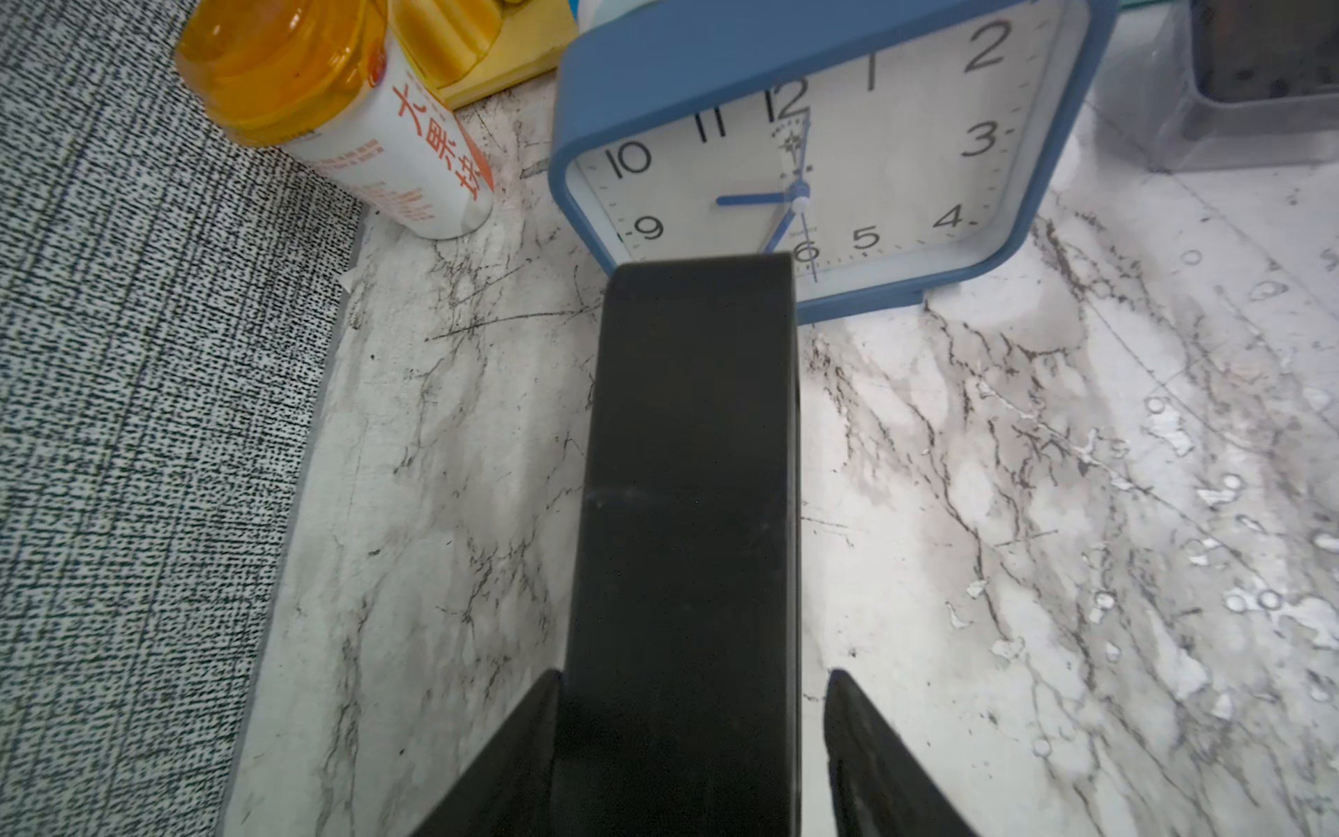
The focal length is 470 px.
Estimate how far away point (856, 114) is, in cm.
12.2
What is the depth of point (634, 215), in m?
0.15
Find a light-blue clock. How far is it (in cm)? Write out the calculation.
Position in the image: (848, 134)
Opposite edges: (551, 161), (1056, 161)
Span in pixels = 1056 − 551 = 505 px
Actual span ≈ 14.2 cm
Distance = focal length × actual span / span in pixels = 470 × 14.2 / 505 = 13.2 cm
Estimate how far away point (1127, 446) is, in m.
0.16
